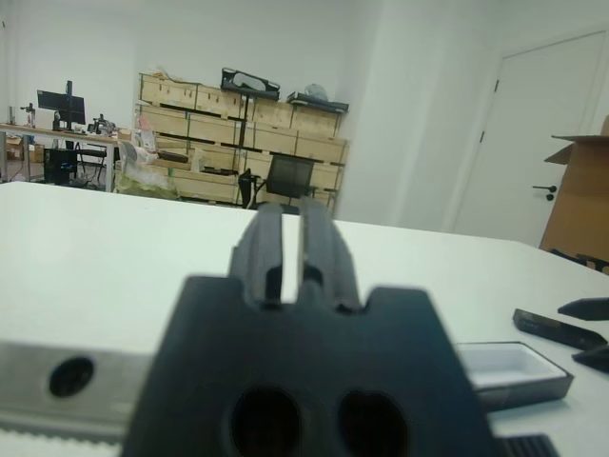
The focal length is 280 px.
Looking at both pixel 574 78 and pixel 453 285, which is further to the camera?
pixel 574 78

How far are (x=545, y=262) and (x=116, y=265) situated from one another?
90.4 cm

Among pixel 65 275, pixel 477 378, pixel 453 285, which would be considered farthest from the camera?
pixel 453 285

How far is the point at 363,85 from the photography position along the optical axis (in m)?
2.94

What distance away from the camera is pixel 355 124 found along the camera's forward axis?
10.000ft

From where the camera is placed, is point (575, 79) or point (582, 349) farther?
point (575, 79)

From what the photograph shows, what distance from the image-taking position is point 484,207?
280.6 centimetres

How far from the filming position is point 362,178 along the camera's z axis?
318.9 cm

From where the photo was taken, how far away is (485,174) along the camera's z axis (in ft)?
9.35

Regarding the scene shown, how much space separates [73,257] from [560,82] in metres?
3.33

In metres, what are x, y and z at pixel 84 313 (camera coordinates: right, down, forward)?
(-0.175, 0.071, 0.237)

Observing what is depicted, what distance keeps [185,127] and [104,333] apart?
10.287ft

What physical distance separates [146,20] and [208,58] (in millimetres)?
785

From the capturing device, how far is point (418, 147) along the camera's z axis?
122.44 inches

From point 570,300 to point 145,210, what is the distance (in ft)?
2.57

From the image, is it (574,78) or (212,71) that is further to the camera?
(212,71)

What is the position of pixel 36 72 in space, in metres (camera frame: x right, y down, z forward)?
(-3.057, -1.898, 3.269)

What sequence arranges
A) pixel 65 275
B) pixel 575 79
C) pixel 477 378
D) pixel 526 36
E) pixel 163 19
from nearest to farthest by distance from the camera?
pixel 477 378, pixel 65 275, pixel 575 79, pixel 526 36, pixel 163 19

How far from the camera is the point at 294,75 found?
3374 mm

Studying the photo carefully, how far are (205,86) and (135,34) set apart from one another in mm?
1169

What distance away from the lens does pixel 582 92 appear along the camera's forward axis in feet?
6.62

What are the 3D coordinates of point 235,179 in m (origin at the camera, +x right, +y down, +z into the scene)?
(-0.598, -0.554, 3.059)

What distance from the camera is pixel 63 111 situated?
310.2cm
